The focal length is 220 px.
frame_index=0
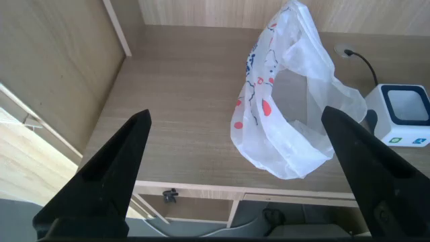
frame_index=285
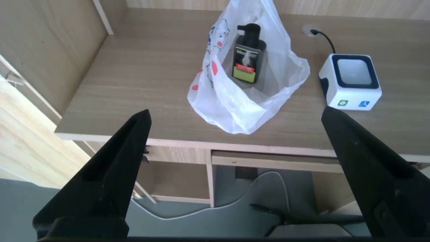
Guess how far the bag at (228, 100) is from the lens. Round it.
The bag at (228, 100) is at a depth of 40 centimeters.
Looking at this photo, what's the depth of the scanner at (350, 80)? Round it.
The camera sees the scanner at (350, 80) at a depth of 46 centimeters.
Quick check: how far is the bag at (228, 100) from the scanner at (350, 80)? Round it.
As the crow flies, the bag at (228, 100) to the scanner at (350, 80) is 27 centimeters.
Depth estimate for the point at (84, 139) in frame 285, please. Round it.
The camera sees the point at (84, 139) in frame 285 at a depth of 46 centimeters.
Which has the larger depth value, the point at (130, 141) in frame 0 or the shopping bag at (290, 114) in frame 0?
Between the point at (130, 141) in frame 0 and the shopping bag at (290, 114) in frame 0, the object deeper in the scene is the shopping bag at (290, 114) in frame 0.
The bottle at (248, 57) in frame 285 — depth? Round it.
The distance from the camera to the bottle at (248, 57) in frame 285 comes out to 46 centimeters.
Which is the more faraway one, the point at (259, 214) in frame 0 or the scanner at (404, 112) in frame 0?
Of the two, the point at (259, 214) in frame 0 and the scanner at (404, 112) in frame 0, the farther is the point at (259, 214) in frame 0.
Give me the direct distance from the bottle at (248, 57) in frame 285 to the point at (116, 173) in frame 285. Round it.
The direct distance between the bottle at (248, 57) in frame 285 and the point at (116, 173) in frame 285 works out to 42 centimeters.
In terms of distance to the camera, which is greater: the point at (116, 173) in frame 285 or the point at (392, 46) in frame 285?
Seen from the camera, of the point at (116, 173) in frame 285 and the point at (392, 46) in frame 285 the further one is the point at (392, 46) in frame 285.
